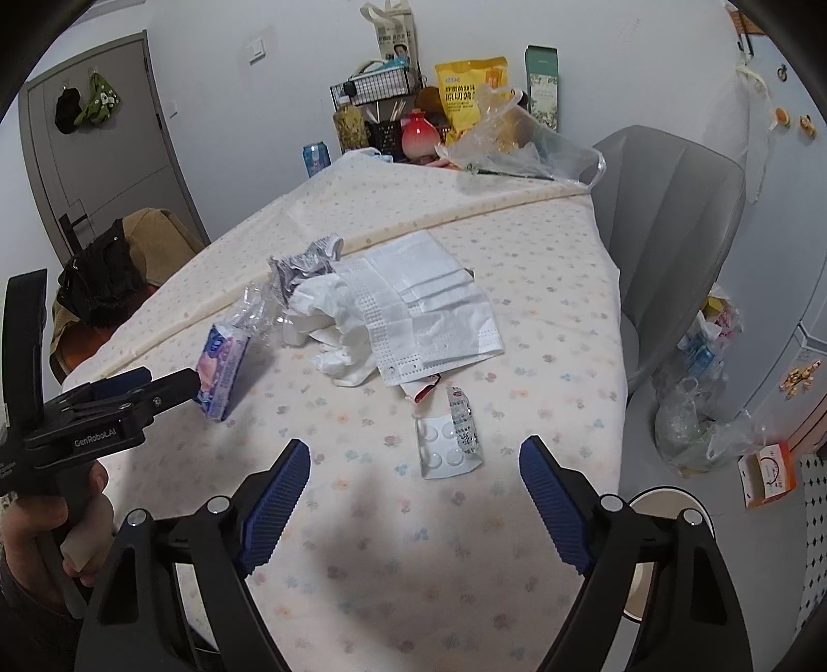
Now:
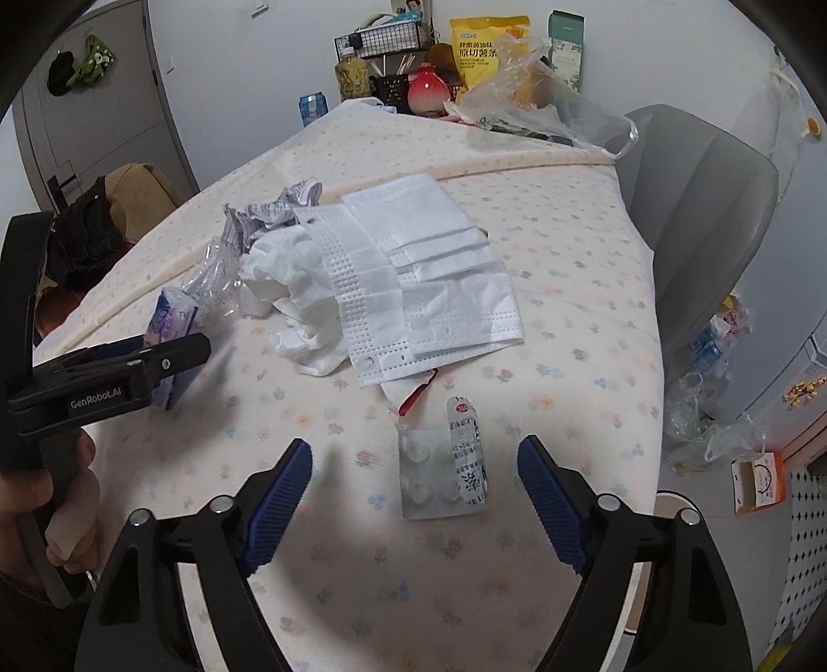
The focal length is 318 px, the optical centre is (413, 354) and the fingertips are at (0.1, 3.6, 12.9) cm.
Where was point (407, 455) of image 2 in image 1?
[422, 435]
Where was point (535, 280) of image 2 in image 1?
[514, 305]
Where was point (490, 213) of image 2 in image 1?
[478, 253]
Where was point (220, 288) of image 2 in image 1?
[264, 323]
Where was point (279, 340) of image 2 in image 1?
[321, 360]
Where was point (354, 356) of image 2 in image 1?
[381, 366]
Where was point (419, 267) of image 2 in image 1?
[422, 302]
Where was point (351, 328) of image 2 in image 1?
[378, 347]
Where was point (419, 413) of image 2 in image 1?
[428, 406]
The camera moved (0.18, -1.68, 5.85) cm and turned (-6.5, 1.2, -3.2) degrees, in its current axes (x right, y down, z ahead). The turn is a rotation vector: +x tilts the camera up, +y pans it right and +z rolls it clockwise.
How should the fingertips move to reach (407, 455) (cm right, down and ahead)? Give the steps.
Match in image 1: (422, 435)
Lens distortion: small
Corrected for the turn = (422, 435) rotated by (6.5, -1.2, 3.2) degrees = (412, 398)
Parallax in y = 398 - 455 = -57 px
Pixels from centre = 398 - 354 = 44 px
Depth = (focal length × move down - pixels from centre × move ahead) / parallax = (318 × (-1.68) - 44 × 5.85) / (-57) = (-534.24 - 257.4) / (-57) = -791.64 / (-57) = 13.9 cm
Right of the camera ≈ -0.3 cm
Down from the camera ≈ 4.6 cm
From the fingertips = (right, down, depth) - fingertips = (-0.3, 4.6, 13.9) - (0.1, 3.6, 12.9) = (-0.4, 1.0, 1.0) cm
Would closing now pinch that exact spot? maybe
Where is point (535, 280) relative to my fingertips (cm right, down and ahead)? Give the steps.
Match in image 1: (514, 305)
Lens distortion: too large to triangulate
Estimated depth ≈ 20.2 cm
Right of the camera ≈ 8.4 cm
Down from the camera ≈ -5.0 cm
From the fingertips = (right, down, depth) - fingertips = (8.4, -5.0, 20.2) - (0.1, 3.6, 12.9) = (8.3, -8.6, 7.3) cm
Would closing now pinch that exact spot? no
